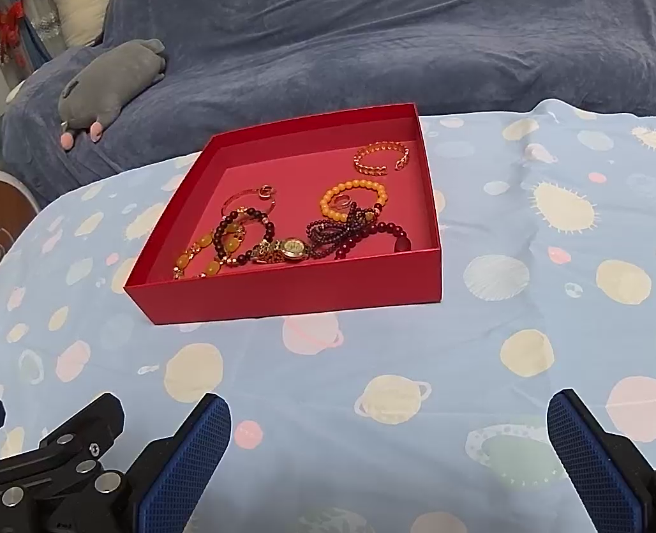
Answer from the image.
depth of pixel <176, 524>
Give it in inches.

2.8 inches

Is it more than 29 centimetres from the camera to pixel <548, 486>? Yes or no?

no

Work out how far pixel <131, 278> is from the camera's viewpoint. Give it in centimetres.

29.6 centimetres

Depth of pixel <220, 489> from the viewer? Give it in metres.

0.207 metres

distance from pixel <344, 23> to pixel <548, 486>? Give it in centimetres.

124.7 centimetres

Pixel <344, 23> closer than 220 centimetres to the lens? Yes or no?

yes

